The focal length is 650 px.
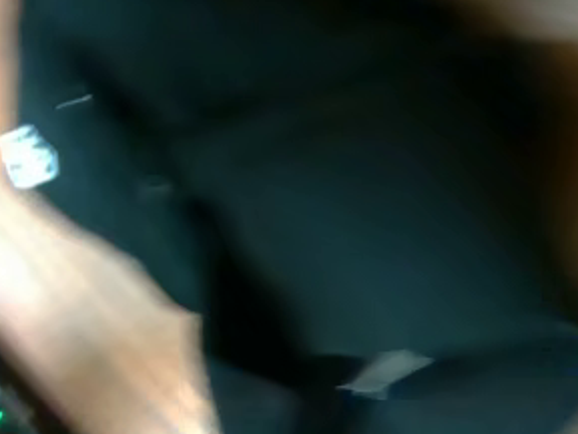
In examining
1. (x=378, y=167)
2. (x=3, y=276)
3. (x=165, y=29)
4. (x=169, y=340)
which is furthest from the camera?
(x=3, y=276)

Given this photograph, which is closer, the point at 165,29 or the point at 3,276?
the point at 165,29

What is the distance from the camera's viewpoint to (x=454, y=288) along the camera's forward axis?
152 millimetres

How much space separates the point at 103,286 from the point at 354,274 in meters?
0.268

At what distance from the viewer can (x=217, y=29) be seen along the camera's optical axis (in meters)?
0.180

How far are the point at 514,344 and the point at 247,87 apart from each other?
9.5cm

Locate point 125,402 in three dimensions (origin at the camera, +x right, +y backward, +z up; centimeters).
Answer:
(-9.9, -41.9, -11.5)

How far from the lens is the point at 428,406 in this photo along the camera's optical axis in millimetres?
170

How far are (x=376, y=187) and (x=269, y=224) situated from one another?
3.1 cm

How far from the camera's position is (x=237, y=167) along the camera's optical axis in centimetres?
17.3

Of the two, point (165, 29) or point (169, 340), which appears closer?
point (165, 29)

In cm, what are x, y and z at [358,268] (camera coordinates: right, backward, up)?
(1.7, -16.0, -1.3)

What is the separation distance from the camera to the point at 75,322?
44.3cm

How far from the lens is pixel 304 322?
0.577ft

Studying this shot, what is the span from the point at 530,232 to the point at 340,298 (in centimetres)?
5.0

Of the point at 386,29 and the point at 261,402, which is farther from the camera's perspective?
the point at 261,402

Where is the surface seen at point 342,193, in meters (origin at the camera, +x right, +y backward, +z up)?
(0.013, -0.160, 0.006)

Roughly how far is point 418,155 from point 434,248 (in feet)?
0.074

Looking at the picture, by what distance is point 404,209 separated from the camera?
0.155 metres

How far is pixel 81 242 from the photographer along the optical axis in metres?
0.406

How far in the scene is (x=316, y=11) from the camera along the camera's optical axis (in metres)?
0.173

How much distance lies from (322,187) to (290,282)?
0.028 metres

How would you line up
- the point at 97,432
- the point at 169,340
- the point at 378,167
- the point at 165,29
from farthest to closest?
the point at 97,432, the point at 169,340, the point at 165,29, the point at 378,167
